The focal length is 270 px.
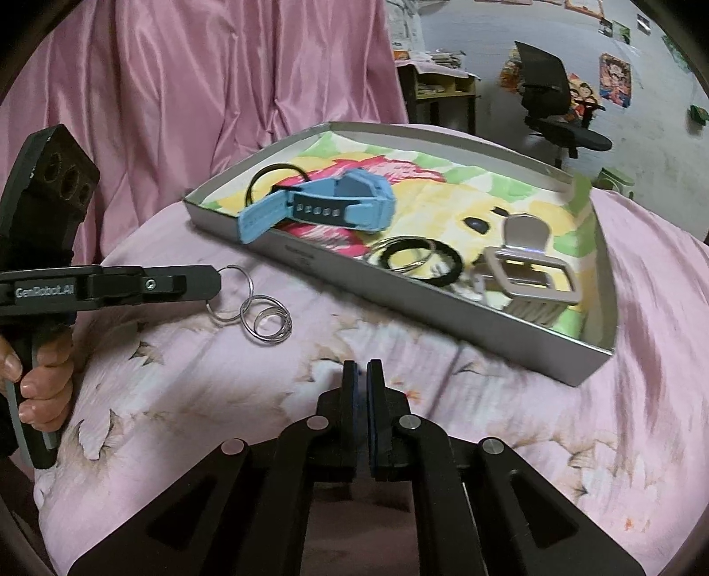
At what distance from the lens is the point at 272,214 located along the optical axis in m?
0.153

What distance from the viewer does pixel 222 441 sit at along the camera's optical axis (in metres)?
0.101

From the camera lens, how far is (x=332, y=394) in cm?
9.7

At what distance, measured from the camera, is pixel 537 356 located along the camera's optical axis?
0.357 ft

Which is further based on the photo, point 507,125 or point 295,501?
point 507,125

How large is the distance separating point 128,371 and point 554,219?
351 millimetres

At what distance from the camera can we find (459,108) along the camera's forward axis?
150.6 cm

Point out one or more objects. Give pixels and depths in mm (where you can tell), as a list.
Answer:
- shallow grey tray (403, 294): 134 mm
- black band (421, 258)
- pink quilt (177, 398): 109 mm
- silver buckle (527, 269): 138 mm
- blue watch (328, 204): 161 mm

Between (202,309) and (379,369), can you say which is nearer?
(379,369)

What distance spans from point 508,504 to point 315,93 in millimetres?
1006

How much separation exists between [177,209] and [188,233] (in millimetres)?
104

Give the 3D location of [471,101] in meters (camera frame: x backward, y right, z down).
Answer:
(-1.406, 0.806, -1.380)

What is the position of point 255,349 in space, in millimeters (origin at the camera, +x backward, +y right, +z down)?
(-136, -53, 27)

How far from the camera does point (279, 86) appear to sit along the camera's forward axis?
66.0cm

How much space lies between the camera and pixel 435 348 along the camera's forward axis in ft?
0.436

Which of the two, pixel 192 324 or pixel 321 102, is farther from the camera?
pixel 321 102

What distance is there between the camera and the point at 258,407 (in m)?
0.116

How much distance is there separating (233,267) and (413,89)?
38.02 inches
